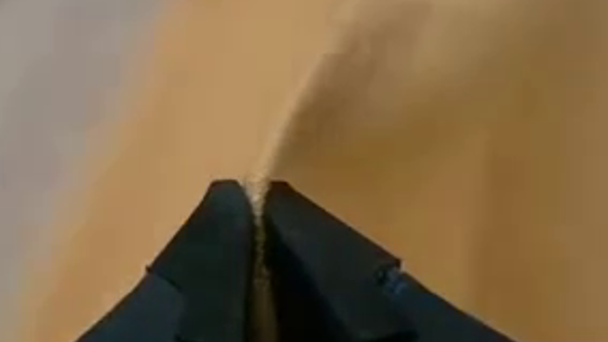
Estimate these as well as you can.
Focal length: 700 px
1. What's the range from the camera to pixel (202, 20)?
The camera sees pixel (202, 20) at a depth of 46.3 centimeters.
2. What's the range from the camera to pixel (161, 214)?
The camera sees pixel (161, 214) at a depth of 35.7 centimeters.
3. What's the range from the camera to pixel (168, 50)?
The camera sees pixel (168, 50) at a depth of 45.1 centimeters.
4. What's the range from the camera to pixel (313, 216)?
The camera sees pixel (313, 216) at a depth of 9.4 centimeters.
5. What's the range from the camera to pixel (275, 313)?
The camera sees pixel (275, 313) at a depth of 9.7 centimeters.
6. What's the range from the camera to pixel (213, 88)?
The camera sees pixel (213, 88) at a depth of 41.2 centimeters.
